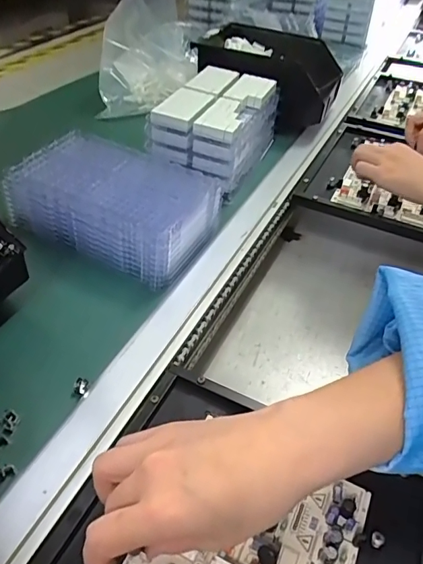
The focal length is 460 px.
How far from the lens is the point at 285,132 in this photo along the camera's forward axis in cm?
73.4

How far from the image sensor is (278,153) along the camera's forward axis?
725 millimetres

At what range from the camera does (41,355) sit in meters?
0.416

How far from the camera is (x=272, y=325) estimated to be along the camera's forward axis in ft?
1.980

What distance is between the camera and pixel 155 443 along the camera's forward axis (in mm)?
276

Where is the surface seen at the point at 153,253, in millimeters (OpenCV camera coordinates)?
(-59, -29, 462)

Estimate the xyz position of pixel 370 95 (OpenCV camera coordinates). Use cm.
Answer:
(29.6, -34.8, 85.5)

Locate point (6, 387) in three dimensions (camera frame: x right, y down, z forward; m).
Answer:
(-0.172, 0.088, 0.386)

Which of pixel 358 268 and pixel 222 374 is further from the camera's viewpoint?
pixel 358 268

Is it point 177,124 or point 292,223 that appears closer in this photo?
point 177,124

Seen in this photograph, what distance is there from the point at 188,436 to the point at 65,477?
0.405 ft

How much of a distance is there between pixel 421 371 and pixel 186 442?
14.4 centimetres

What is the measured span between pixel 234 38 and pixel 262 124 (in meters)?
0.216

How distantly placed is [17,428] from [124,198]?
0.248m

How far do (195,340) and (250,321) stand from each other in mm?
171

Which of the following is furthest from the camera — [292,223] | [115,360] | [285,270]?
[292,223]

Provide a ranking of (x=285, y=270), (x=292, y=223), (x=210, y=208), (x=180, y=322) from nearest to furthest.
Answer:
(x=180, y=322)
(x=210, y=208)
(x=285, y=270)
(x=292, y=223)

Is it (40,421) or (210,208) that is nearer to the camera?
(40,421)

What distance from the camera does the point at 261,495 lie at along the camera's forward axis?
0.809ft

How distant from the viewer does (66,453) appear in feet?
1.143

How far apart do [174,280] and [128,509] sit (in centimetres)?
26.8

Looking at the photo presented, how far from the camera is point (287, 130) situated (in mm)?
736

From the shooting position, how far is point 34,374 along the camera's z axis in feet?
1.313
